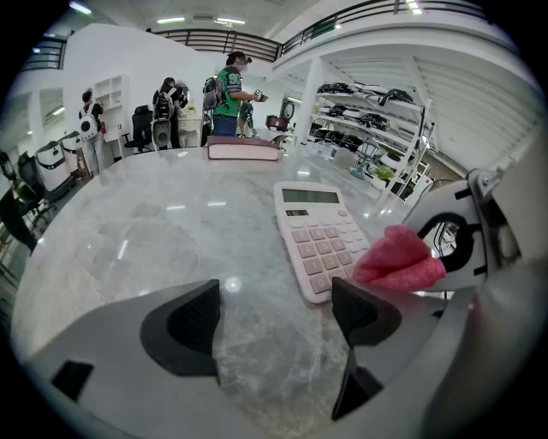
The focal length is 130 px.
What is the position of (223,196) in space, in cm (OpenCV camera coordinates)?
(-8.8, -3.5, 20.2)

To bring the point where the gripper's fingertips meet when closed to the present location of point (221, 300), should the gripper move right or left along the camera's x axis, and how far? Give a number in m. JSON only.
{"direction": "left", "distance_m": 0.055}

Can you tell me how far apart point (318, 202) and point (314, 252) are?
0.272ft

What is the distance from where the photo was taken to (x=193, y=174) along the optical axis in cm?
24.3

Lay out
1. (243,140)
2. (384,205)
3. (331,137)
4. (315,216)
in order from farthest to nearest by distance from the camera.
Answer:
(331,137)
(243,140)
(384,205)
(315,216)

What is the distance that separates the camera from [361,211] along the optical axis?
270mm

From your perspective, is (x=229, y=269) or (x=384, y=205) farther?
(x=384, y=205)

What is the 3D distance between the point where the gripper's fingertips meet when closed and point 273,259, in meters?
0.03

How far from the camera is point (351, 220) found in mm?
180

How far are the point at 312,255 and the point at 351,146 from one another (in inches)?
84.52

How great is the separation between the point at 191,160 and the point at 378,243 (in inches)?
16.82

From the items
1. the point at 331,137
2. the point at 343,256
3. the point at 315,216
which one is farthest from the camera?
the point at 331,137

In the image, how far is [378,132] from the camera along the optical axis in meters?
1.14

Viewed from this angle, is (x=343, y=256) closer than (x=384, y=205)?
Yes

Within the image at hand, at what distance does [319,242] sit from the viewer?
0.14 m

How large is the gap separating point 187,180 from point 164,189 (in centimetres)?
4.8

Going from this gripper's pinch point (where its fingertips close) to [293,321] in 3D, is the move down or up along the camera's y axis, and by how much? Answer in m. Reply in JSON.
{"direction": "down", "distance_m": 0.033}

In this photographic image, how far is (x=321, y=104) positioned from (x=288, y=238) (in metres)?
3.06

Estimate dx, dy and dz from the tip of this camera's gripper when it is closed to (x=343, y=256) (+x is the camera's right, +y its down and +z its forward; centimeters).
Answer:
(6.7, -1.0, 2.3)

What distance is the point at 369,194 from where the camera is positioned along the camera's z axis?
395mm

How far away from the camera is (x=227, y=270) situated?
0.11 meters

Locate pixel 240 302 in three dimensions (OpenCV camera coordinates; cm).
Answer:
(-3.1, 7.1, 9.5)

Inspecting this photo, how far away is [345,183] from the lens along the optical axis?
41.3 centimetres

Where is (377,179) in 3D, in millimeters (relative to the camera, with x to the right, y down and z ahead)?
(430, -167, 466)

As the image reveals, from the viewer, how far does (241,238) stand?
147 mm

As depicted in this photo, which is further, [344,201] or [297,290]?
[344,201]

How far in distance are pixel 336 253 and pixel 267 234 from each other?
8.4 centimetres
